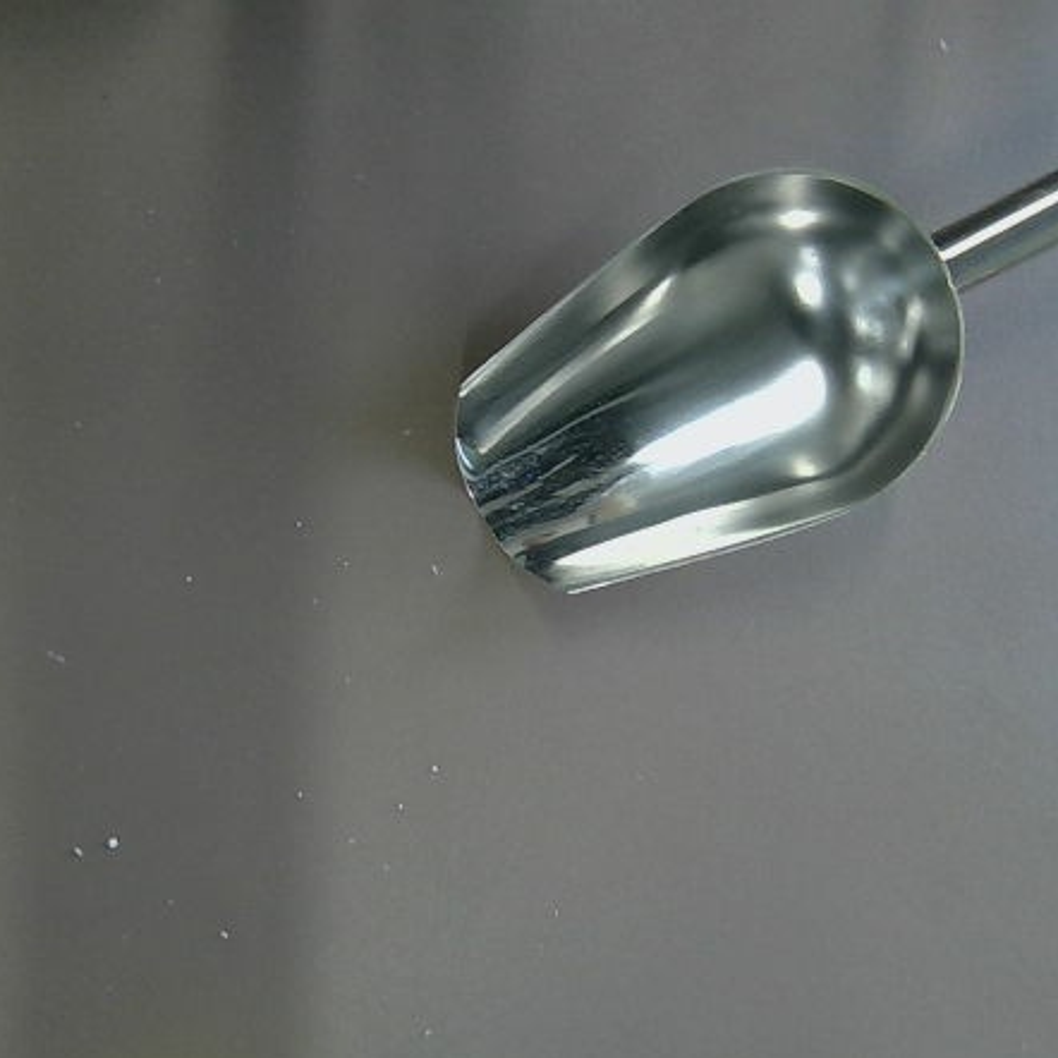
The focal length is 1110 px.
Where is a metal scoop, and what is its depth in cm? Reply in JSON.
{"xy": [719, 384], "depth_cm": 31.9}
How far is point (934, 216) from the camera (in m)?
0.346
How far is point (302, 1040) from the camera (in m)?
0.354
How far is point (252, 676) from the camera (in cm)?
34.3
